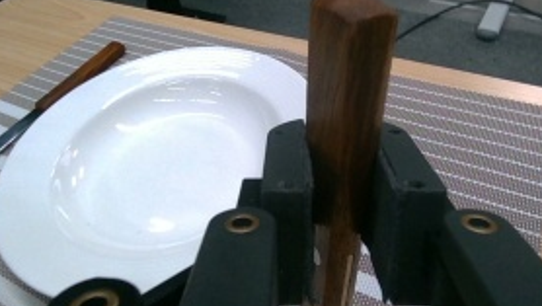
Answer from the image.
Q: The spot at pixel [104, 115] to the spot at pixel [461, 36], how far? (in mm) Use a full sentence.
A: The straight-line distance between the spot at pixel [104, 115] and the spot at pixel [461, 36] is 1375 millimeters.
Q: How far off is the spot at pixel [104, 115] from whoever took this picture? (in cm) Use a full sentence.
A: The distance between the lens and the spot at pixel [104, 115] is 32.2 centimeters.
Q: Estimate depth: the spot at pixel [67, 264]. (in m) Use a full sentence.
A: Relative to the camera, the spot at pixel [67, 264] sits at a depth of 0.235 meters.
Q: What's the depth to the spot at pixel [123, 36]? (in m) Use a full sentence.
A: Looking through the camera, the spot at pixel [123, 36] is about 0.449 meters away.
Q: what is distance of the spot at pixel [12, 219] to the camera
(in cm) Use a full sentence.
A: The spot at pixel [12, 219] sits 25.7 centimeters from the camera.
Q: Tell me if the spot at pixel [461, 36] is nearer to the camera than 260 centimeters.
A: Yep.
